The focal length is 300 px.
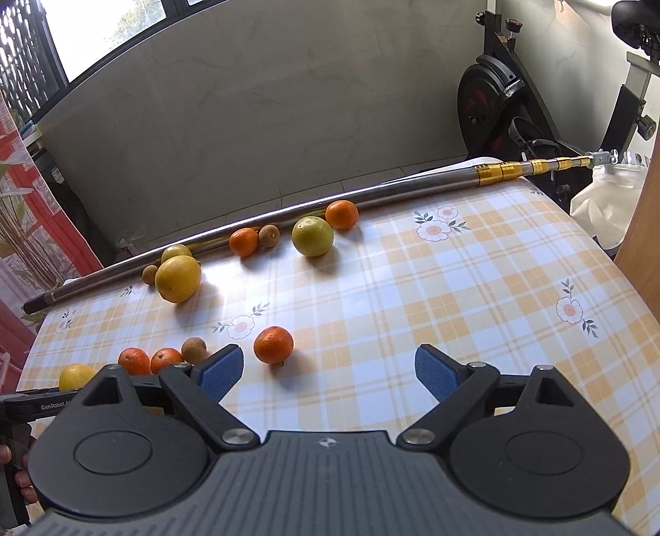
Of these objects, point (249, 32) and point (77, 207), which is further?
point (77, 207)

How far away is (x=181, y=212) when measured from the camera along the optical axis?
1.464 m

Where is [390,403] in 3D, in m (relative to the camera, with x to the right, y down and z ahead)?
(0.048, 0.101, 0.219)

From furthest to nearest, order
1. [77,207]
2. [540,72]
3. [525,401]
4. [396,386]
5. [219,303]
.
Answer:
[77,207] → [540,72] → [219,303] → [396,386] → [525,401]

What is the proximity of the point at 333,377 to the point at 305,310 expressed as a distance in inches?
3.25

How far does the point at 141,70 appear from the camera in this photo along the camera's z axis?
0.938 metres

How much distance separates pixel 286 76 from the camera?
1077mm

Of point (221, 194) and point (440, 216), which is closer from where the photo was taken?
point (440, 216)

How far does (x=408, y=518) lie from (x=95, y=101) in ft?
5.503

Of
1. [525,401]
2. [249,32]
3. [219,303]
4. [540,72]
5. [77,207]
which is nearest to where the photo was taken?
[525,401]

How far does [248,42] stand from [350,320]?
1.224 meters

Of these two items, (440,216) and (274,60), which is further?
(274,60)

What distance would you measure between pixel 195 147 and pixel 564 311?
4.759ft

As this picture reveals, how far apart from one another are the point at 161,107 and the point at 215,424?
1.463 meters

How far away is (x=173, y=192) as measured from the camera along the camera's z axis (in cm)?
138.1

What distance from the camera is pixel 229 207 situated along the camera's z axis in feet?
4.871

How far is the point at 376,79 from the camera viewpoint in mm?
1111

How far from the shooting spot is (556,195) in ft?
2.110

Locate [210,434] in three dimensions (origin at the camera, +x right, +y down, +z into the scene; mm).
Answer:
(-25, 35, 57)

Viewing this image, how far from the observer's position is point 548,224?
30.0 cm

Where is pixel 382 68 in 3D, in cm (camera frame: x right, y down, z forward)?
(22.9, -85.9, 107.9)

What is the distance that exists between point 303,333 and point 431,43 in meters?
1.338

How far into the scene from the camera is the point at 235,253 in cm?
38.9
